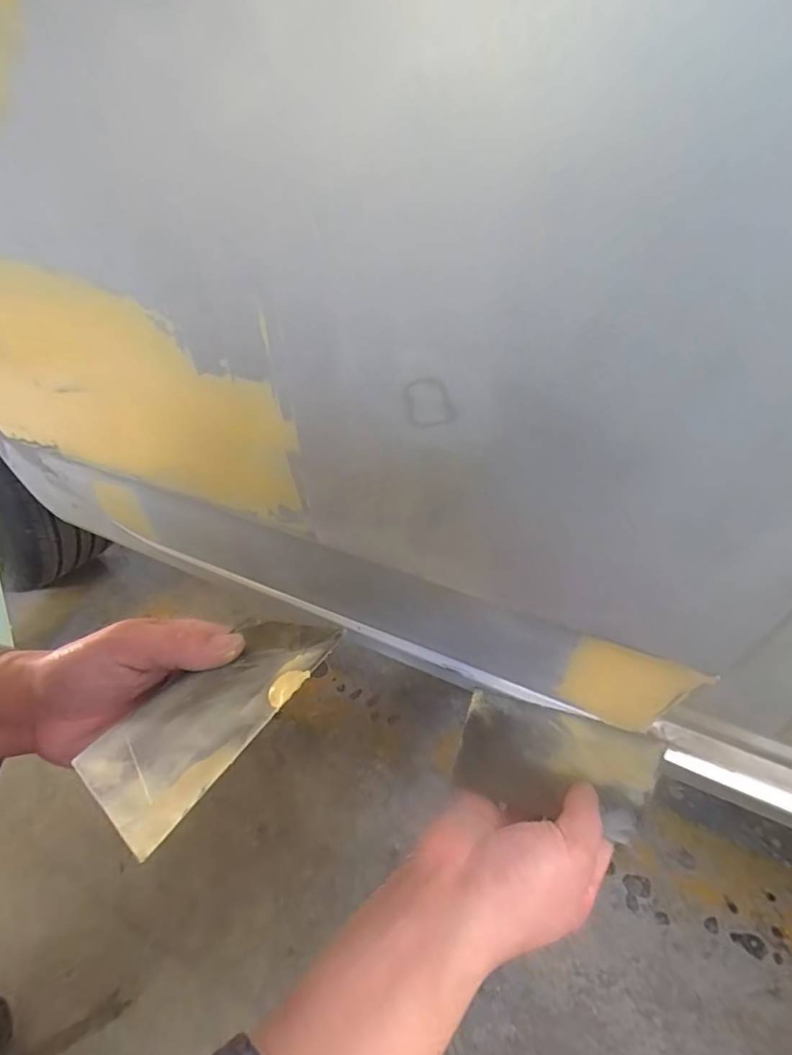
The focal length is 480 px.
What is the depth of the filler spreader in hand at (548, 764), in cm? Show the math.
Endpoints: (460, 745), (651, 795)
Actual size: about 13.2 cm
Size in pixels = sqrt((651 - 460)^2 + (795 - 745)^2) = 197 px
Depth = focal length * actual size / size in pixels = 480 * 13.2 / 197 = 32.2 cm
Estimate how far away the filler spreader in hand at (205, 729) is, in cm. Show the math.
Endpoints: (124, 844), (339, 630)
Actual size: about 14.5 cm
Size in pixels = sqrt((339 - 124)^2 + (844 - 630)^2) = 303 px
Depth = focal length * actual size / size in pixels = 480 * 14.5 / 303 = 23.0 cm
